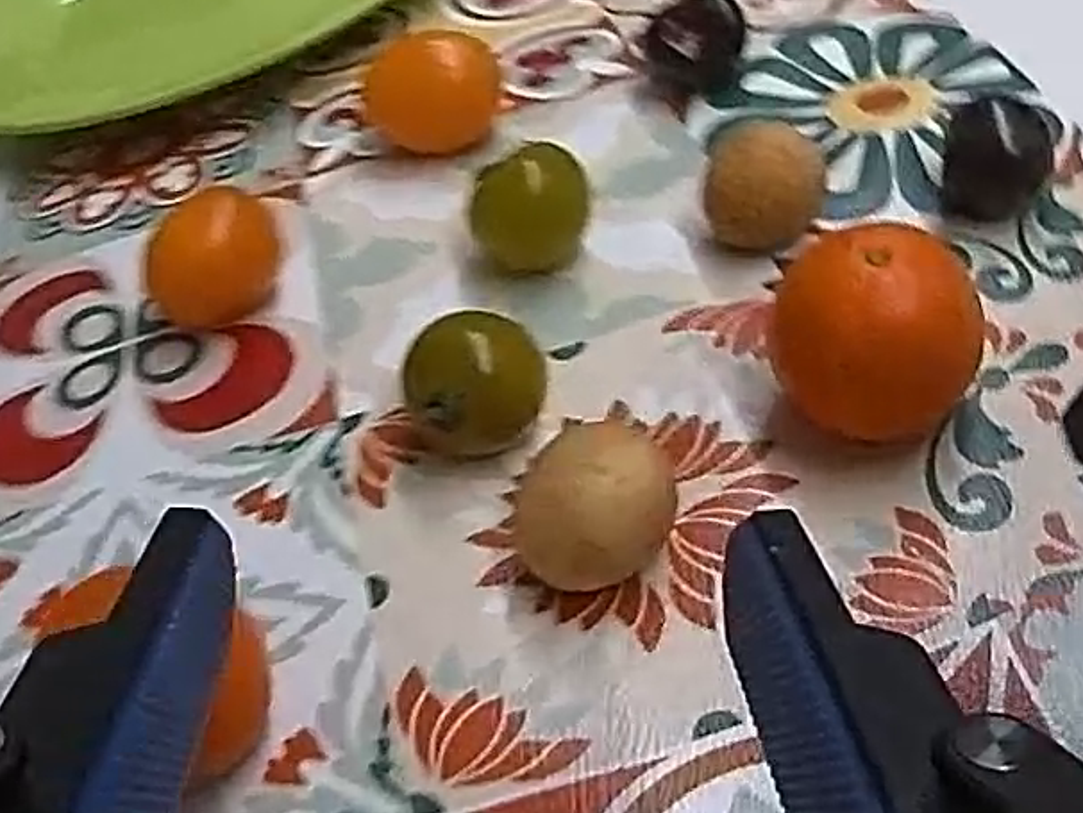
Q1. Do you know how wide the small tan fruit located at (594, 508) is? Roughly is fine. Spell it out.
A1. Three centimetres

